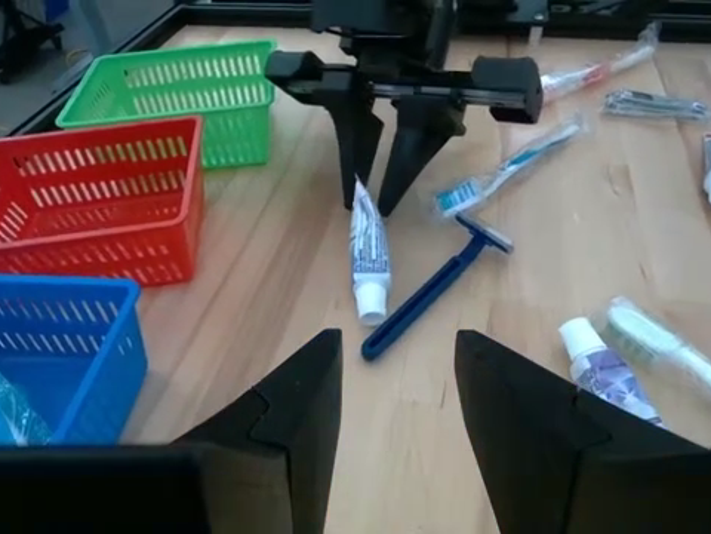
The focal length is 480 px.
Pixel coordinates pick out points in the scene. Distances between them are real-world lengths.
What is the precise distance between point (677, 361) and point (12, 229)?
405mm

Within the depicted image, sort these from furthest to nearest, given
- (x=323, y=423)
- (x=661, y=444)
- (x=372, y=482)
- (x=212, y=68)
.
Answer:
(x=212, y=68), (x=372, y=482), (x=323, y=423), (x=661, y=444)

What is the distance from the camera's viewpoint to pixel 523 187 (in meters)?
0.34

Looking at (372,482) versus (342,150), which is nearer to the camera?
(372,482)

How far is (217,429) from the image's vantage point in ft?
0.21

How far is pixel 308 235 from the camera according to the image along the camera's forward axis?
0.32 meters

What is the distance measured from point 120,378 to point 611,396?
0.22m

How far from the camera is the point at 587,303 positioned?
0.27 metres

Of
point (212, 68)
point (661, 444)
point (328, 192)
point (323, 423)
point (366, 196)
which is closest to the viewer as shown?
point (661, 444)

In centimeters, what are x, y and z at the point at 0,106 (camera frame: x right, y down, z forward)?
(-172.3, -78.1, 232.0)

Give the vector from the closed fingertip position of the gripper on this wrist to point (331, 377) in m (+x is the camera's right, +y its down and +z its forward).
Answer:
(-0.015, 0.000, -0.022)

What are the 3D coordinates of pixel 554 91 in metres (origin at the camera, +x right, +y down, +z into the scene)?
(0.175, -0.154, 0.420)

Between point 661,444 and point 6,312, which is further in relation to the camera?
point 6,312

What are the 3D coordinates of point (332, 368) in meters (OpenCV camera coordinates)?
(-0.004, 0.019, 0.088)

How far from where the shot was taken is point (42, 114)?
422 millimetres

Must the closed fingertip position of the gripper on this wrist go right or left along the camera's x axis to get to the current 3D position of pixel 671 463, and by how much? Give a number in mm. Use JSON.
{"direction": "right", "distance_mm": 18}

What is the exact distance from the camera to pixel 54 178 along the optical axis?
33.6 centimetres

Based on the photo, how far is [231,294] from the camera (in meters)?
0.29

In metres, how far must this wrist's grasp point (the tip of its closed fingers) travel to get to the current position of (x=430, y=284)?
0.17

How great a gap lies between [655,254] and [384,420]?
19.9 centimetres

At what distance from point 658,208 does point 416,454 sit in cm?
23.9

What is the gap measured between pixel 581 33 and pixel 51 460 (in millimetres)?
591

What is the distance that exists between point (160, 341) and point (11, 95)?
2805mm

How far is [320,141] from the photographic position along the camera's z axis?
1.308 ft

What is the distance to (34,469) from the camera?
0.115ft

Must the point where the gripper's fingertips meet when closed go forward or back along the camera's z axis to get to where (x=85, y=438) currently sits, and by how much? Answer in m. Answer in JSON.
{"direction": "forward", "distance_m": 0.086}

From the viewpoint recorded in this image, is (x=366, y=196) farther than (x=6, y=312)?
Yes
